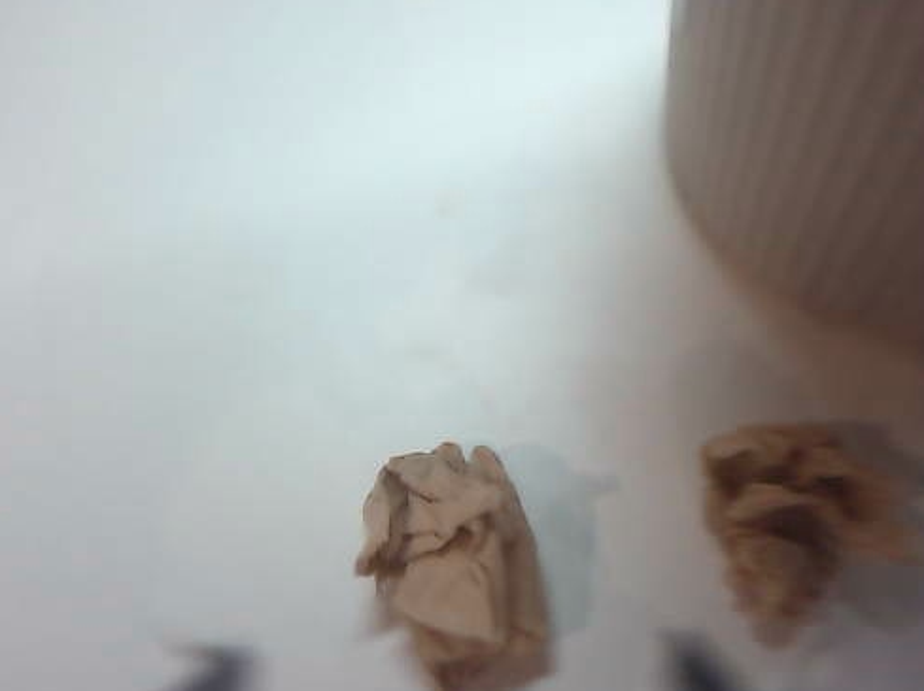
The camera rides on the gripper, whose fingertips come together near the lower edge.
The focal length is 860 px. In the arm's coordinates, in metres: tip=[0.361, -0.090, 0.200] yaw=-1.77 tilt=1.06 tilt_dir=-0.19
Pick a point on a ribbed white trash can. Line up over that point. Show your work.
Ribbed white trash can: at (900, 70)
Going straight down, the gripper lands: below the picture
Offset right in the picture ≈ 0.088 m
Offset up in the picture ≈ 0.138 m
Picture right, in the arm's axes = (cos(yaw), sin(yaw)) = (cos(-1.77), sin(-1.77)) = (-0.198, -0.980)
Picture up, in the arm's axes = (-sin(yaw), cos(yaw)) = (0.980, -0.198)
Move = offset right · picture right + offset up · picture up = 0.088 · (-0.198, -0.980) + 0.138 · (0.980, -0.198) = (0.118, -0.114) m
Goal = tip + move = (0.361, -0.090) + (0.118, -0.114) = (0.479, -0.204) m
Distance to move = √(0.118² + (-0.114)²) = 0.164 m
Lined up before moving (within 0.02 m)? 0.164 ≥ 0.02, so no
